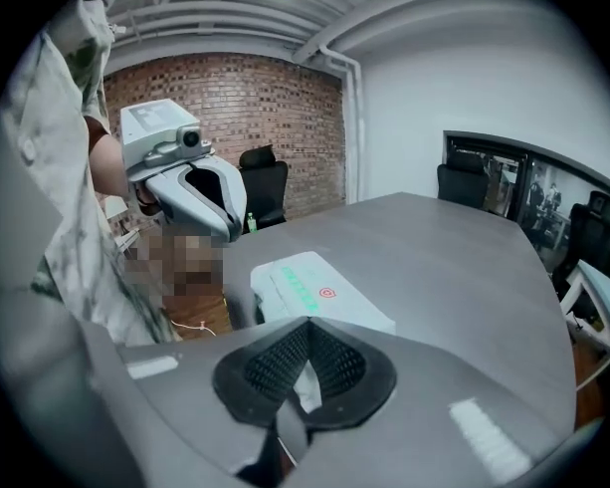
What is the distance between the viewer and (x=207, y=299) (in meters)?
1.209

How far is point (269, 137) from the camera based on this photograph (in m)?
1.388

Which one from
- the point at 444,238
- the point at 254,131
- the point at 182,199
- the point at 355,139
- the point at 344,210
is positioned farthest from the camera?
the point at 355,139

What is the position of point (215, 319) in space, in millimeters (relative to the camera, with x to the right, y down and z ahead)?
(-707, 589, 1019)

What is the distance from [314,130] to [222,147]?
3.705 feet

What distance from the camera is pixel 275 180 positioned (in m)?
1.111

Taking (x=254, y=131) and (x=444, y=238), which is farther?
(x=254, y=131)

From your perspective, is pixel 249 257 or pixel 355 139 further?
pixel 355 139

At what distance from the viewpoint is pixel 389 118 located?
125.2 cm

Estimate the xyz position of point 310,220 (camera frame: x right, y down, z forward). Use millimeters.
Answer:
(21, -84, 532)

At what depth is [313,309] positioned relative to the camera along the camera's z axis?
12.6cm

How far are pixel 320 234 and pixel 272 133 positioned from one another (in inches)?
61.43

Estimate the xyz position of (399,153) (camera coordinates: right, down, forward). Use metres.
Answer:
(1.045, -1.009, 1.349)

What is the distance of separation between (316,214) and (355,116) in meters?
1.773

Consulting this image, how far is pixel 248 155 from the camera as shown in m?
1.106

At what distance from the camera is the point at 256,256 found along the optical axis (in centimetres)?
34.1

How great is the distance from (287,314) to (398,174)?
6.308 ft

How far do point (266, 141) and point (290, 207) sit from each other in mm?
805

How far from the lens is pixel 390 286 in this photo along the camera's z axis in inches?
8.56

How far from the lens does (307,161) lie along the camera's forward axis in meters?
1.745

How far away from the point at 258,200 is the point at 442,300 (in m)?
1.250

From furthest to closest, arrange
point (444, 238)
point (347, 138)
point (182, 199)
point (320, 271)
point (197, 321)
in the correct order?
point (347, 138), point (197, 321), point (444, 238), point (320, 271), point (182, 199)

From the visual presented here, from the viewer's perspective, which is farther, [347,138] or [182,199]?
[347,138]
